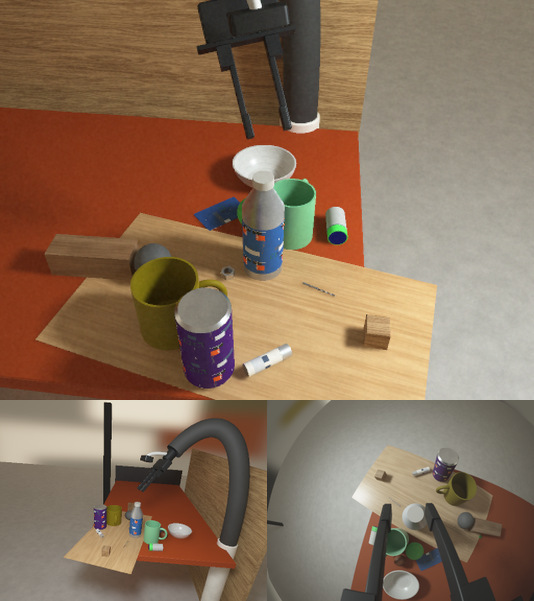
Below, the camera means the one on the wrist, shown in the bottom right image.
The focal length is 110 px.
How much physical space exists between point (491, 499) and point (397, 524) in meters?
0.391

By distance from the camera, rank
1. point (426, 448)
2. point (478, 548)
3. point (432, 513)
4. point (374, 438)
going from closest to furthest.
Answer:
point (432, 513) < point (478, 548) < point (426, 448) < point (374, 438)

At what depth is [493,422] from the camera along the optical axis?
112.9 centimetres

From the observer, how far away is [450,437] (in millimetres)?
1129

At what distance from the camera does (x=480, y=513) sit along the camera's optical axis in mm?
328

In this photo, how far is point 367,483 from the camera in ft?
1.377

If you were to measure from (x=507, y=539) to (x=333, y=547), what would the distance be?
4.874 feet

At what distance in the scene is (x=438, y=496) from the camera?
0.367 metres

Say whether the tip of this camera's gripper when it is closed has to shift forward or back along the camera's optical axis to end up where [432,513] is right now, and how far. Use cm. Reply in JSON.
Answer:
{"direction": "back", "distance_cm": 2.3}

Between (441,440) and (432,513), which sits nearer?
(432,513)

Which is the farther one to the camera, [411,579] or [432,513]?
[411,579]

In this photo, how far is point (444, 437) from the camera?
44.99 inches

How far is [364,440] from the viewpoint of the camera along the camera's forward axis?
1.306 metres

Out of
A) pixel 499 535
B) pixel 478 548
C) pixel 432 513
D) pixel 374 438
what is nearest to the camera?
pixel 432 513

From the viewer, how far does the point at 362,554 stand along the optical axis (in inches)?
14.02

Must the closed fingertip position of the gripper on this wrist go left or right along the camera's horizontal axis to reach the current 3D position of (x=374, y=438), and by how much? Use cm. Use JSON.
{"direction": "left", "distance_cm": 36.4}

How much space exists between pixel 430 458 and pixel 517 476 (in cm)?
137.0

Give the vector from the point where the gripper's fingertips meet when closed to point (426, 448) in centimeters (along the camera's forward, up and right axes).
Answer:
(100.1, 60.5, 29.1)

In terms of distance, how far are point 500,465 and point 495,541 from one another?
4.322 ft

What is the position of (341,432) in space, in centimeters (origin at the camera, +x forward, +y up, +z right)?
(148.5, 122.7, -107.6)

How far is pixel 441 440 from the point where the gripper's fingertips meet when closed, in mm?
1352

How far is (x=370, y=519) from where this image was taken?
38.4 cm

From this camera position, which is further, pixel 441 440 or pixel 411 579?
pixel 441 440

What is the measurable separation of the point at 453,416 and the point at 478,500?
1711 millimetres

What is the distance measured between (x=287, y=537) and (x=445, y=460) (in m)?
2.597

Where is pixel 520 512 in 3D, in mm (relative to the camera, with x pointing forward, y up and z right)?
(287, -55, 574)

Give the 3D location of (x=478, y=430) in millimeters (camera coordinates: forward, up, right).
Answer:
(1117, 1085, 1194)
